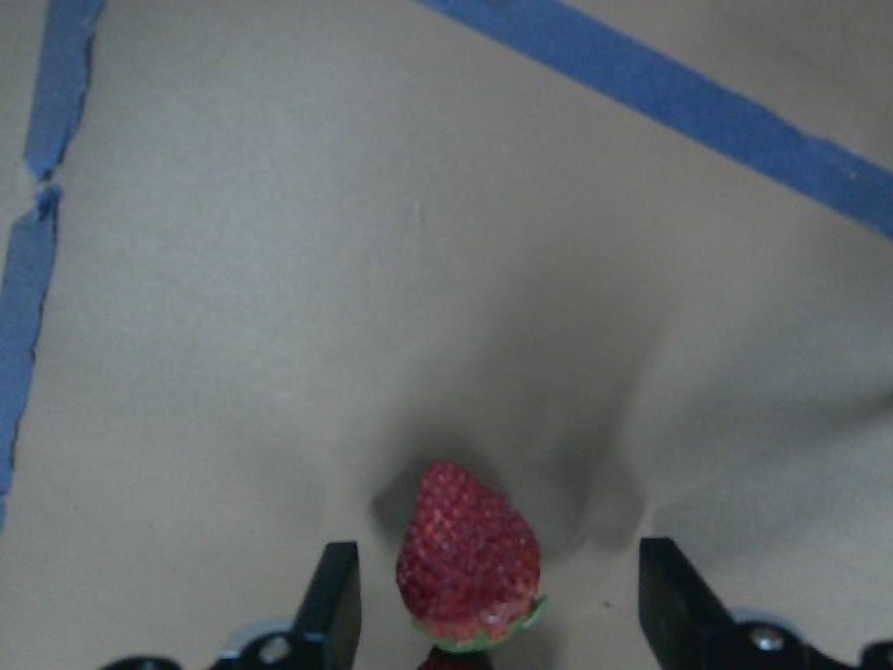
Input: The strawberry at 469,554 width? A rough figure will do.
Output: It's about 3 centimeters across.
